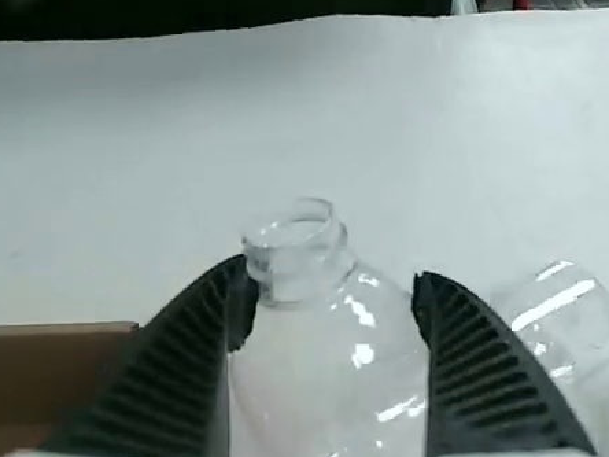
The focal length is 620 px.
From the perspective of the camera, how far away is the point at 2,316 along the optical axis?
0.27 meters

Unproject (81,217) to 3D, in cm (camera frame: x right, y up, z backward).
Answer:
(-10.7, 0.5, -30.9)

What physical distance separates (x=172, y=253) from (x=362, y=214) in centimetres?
9.1

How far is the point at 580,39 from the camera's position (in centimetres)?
39.2

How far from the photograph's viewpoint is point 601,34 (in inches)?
15.51

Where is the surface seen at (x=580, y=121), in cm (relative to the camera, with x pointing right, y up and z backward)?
(15.4, 6.0, -33.5)

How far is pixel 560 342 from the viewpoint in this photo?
0.24 meters

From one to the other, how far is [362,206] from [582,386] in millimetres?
126

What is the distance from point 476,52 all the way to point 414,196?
142 millimetres

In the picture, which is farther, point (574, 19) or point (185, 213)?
point (574, 19)

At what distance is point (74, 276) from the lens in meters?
0.28

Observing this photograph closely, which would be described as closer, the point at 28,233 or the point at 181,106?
the point at 28,233

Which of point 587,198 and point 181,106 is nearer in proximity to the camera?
point 587,198

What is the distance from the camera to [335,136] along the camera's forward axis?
34.0 centimetres

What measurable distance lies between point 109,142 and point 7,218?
0.07 metres

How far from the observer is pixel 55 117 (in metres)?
0.37

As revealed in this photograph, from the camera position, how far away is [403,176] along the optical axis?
31.4 cm

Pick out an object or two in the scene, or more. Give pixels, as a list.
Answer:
- upright clear bottle (302,249)
